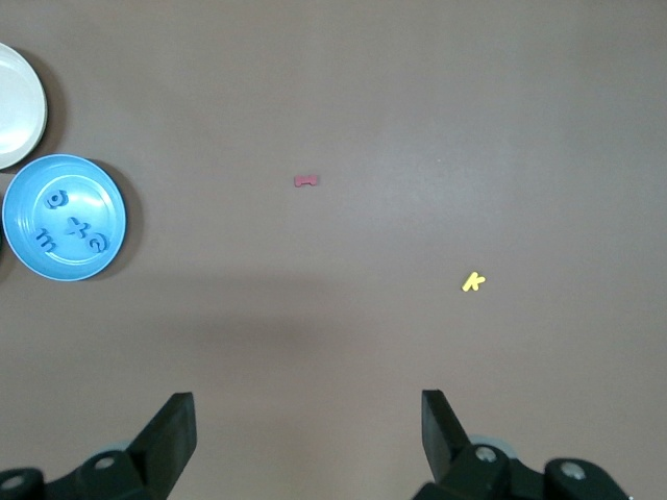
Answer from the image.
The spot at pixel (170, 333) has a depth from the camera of 26 in.
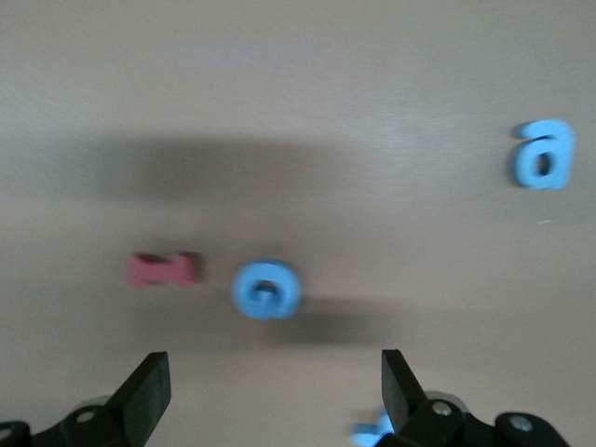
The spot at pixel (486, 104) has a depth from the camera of 7 in.
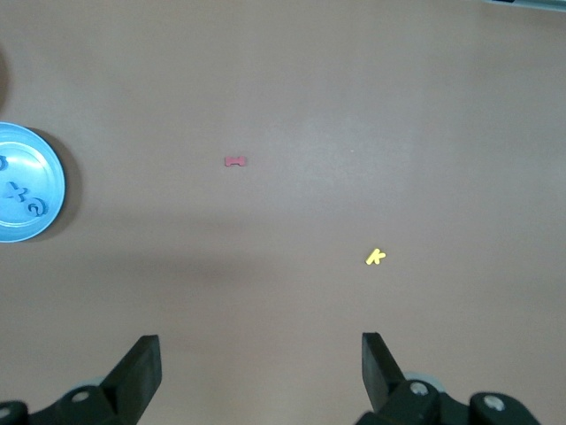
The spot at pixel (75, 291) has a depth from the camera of 24 in.
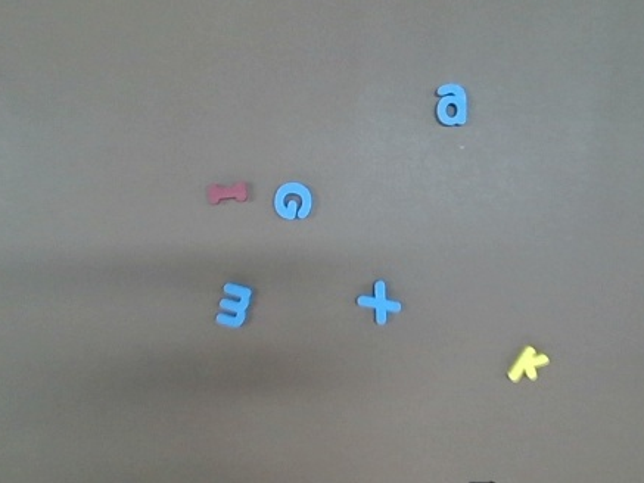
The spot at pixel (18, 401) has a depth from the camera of 21 in.
